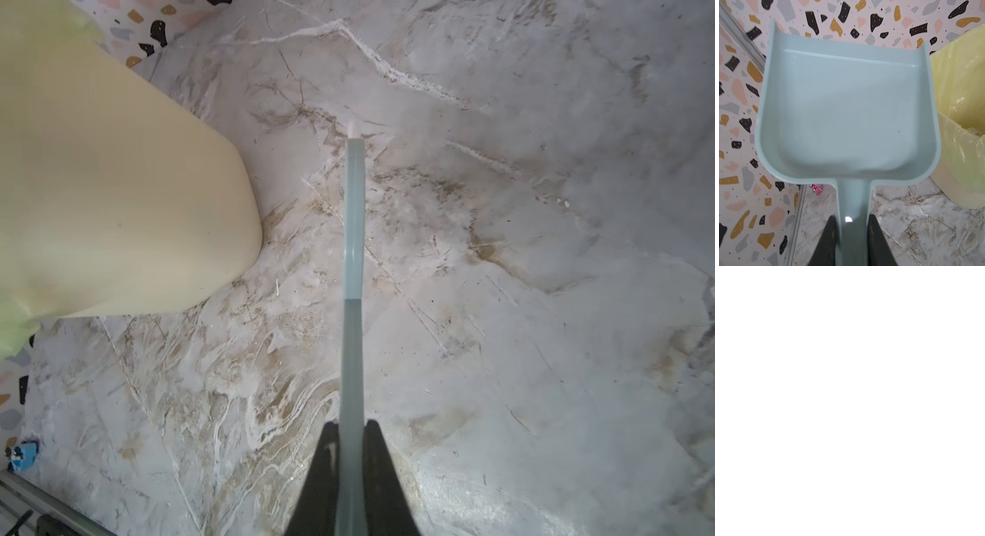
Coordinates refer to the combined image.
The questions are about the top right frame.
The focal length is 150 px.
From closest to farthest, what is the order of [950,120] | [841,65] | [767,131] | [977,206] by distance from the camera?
[767,131] → [841,65] → [950,120] → [977,206]

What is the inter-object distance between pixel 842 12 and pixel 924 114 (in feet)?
1.540

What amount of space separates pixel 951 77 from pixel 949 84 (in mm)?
15

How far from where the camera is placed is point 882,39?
0.506m

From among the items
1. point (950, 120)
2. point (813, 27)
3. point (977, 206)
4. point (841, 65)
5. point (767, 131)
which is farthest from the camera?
point (813, 27)

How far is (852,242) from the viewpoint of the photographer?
0.226 feet

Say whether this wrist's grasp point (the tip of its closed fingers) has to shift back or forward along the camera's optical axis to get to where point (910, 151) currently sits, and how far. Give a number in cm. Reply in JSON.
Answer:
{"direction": "forward", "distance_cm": 2.8}

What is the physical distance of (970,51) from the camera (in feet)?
0.959

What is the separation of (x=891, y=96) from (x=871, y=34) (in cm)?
45.5

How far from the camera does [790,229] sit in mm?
513

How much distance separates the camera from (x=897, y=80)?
132 millimetres

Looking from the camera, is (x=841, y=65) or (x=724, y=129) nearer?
(x=841, y=65)

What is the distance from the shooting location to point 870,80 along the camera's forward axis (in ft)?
0.427

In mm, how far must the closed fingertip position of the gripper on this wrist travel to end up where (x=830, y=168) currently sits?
39

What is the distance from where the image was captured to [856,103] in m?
0.125

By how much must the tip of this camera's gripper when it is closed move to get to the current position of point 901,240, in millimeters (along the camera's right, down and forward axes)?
(118, 184, 255)

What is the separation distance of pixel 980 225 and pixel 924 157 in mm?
345

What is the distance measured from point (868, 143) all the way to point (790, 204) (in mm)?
539

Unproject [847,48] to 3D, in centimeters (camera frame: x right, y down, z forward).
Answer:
(-0.4, -6.7, 13.2)

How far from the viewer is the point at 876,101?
0.127 m

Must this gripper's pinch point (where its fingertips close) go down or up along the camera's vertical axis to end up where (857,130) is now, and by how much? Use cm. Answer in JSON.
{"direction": "up", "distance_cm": 5.6}

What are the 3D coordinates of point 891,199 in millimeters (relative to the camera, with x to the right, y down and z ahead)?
(109, 172, 407)

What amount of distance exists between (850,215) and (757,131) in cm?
7.1

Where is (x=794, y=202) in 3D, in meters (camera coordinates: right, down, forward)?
(-0.221, 0.251, 0.559)

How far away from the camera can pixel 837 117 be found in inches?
4.77

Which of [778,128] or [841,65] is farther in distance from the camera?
[841,65]
